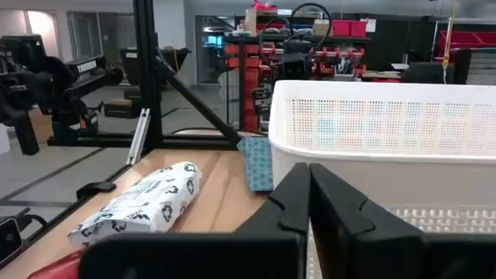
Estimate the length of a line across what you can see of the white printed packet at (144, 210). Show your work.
Physical size ~ 18.7 cm
Opposite edges: (88, 245), (200, 177)
Size in pixels = sqrt((200 - 88)**2 + (245 - 177)**2) = 131 px
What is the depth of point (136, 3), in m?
0.657
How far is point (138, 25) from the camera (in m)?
0.670
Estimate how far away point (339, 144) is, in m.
0.387
